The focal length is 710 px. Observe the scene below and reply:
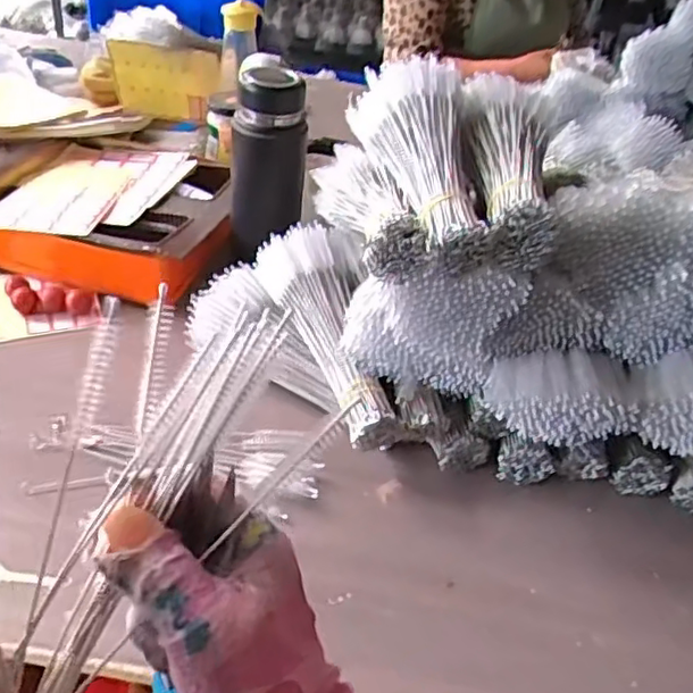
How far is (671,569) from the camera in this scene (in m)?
0.593

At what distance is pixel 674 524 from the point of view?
0.615m

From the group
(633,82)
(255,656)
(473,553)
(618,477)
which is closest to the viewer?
(255,656)

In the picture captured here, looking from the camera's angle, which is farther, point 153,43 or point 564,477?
point 153,43

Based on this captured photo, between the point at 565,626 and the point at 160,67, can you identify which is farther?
the point at 160,67

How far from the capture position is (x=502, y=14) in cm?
146.8

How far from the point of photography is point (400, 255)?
1.660ft

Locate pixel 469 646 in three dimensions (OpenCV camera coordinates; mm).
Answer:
(89, 217, 510)

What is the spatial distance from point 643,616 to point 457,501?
0.552 ft

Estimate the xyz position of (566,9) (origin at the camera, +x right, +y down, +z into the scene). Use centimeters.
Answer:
(49.4, -75.8, 158.7)

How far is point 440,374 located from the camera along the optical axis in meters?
0.604

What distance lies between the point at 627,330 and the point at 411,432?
0.638 feet

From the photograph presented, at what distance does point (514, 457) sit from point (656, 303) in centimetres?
17.7

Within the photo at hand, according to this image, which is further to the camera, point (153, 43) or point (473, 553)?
point (153, 43)

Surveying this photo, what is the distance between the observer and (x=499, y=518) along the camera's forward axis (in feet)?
1.998

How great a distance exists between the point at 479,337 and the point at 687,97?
697 millimetres

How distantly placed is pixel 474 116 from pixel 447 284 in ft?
0.670

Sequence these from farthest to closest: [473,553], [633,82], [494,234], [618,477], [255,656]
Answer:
[633,82]
[618,477]
[473,553]
[494,234]
[255,656]

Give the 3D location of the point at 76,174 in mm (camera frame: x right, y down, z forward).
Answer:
(-335, -214, 876)

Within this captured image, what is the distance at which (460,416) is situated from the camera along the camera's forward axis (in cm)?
64.9

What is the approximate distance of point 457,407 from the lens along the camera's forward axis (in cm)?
65.1

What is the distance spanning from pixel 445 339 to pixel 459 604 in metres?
0.200

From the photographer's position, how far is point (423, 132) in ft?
1.873
